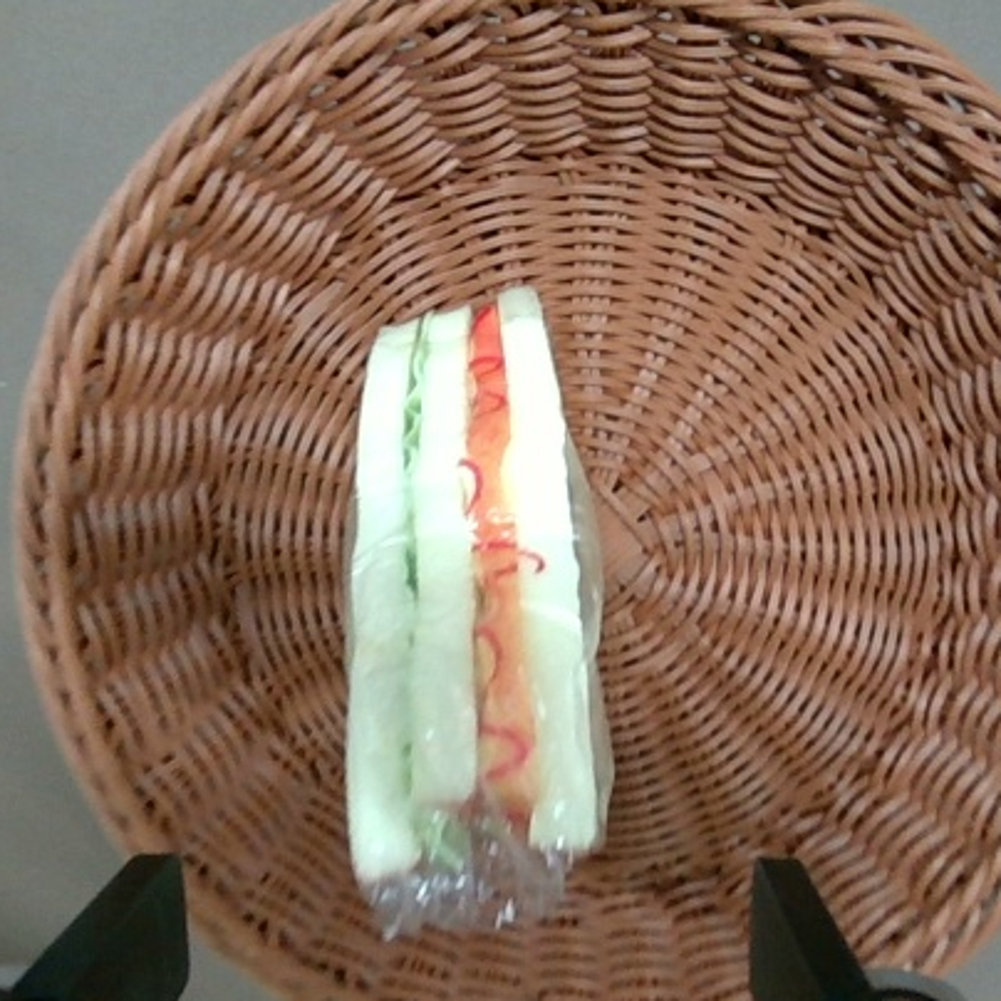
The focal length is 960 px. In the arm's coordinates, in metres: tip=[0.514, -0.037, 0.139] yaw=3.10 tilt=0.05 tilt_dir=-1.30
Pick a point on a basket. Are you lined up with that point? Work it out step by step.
Basket: at (913, 452)
Spot straight below the gripper: (482, 837)
Offset right in the image ≈ 0.118 m
Offset up in the image ≈ 0.071 m
Image right, in the arm's axes = (cos(yaw), sin(yaw)) = (cos(3.10), sin(3.10)) = (-0.999, 0.042)
Image up, in the arm's axes = (-sin(yaw), cos(yaw)) = (-0.042, -0.999)
Move = offset right · image right + offset up · image up = 0.118 · (-0.999, 0.042) + 0.071 · (-0.042, -0.999) = (-0.121, -0.066) m
Goal = tip + move = (0.514, -0.037) + (-0.121, -0.066) = (0.393, -0.103) m
Length of the move = √((-0.121)² + (-0.066)²) = 0.138 m
Lined up (within 0.02 m)? 0.138 ≥ 0.02, so no
